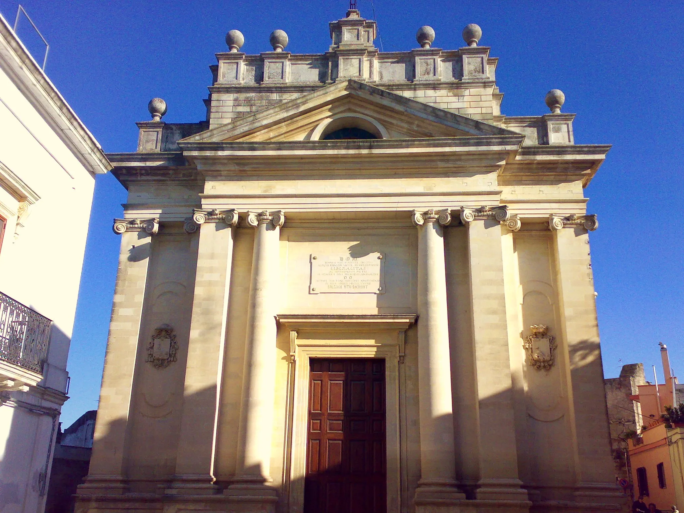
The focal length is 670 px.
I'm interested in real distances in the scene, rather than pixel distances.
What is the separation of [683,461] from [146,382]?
623 inches

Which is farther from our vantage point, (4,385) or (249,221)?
(249,221)

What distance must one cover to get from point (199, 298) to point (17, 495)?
16.2 feet

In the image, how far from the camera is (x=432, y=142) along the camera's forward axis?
14453 millimetres

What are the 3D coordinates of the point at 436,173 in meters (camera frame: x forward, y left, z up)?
(14.74, -2.07, 1.82)

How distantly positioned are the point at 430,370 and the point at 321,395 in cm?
245

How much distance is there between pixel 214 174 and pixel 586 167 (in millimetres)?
8292

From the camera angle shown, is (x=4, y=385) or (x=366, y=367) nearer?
(x=4, y=385)

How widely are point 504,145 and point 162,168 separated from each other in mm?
7715

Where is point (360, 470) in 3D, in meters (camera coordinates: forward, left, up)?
(13.59, -0.37, -4.32)

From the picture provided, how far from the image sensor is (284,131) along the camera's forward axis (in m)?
15.4

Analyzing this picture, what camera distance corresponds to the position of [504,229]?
14859 mm

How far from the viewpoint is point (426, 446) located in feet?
42.2

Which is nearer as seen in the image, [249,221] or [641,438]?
[249,221]

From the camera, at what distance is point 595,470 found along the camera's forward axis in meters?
13.0

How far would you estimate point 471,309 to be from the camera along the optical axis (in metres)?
13.9

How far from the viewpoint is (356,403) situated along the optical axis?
46.4 ft

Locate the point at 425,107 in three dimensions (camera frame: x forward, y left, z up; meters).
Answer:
(14.78, -1.84, 3.27)

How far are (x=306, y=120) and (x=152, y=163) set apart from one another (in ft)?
12.1

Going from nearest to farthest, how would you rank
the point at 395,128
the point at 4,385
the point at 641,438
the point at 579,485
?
1. the point at 4,385
2. the point at 579,485
3. the point at 395,128
4. the point at 641,438

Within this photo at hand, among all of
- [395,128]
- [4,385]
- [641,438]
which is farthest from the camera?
[641,438]

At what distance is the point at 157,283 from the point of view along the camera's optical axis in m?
15.3

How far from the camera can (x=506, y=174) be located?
49.9 feet
